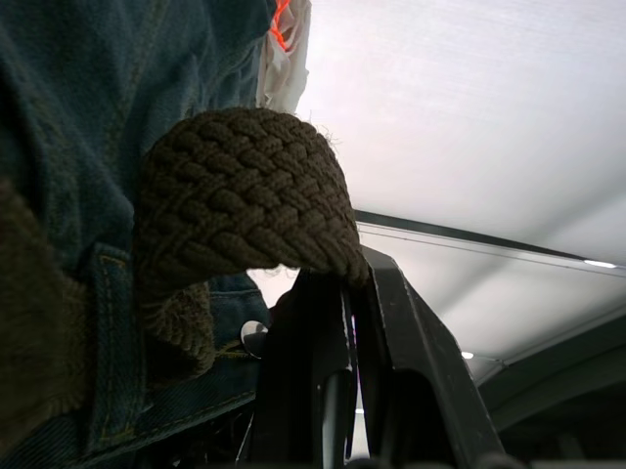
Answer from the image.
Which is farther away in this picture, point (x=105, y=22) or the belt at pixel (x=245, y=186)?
point (x=105, y=22)
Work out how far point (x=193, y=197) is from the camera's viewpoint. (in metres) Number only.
0.065
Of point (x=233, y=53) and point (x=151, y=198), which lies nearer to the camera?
point (x=151, y=198)
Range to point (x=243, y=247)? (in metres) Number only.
0.061
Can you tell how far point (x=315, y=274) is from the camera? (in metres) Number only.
0.078
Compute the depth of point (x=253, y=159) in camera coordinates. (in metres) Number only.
0.068
